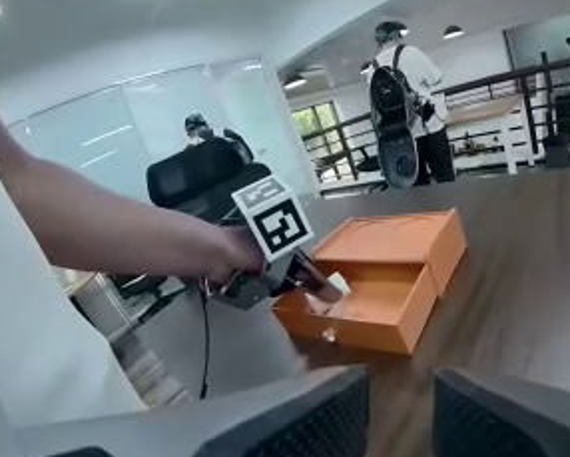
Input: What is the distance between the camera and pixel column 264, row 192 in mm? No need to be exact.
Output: 381
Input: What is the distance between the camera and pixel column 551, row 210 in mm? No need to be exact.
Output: 421
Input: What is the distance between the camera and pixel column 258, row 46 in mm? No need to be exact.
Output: 4475
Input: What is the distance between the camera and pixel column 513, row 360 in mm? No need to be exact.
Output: 246
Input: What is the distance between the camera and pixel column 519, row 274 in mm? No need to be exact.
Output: 345
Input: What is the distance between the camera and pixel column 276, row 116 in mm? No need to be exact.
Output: 4681
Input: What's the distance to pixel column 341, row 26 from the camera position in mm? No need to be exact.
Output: 3610
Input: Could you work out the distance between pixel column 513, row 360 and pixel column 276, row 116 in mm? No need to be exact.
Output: 4834
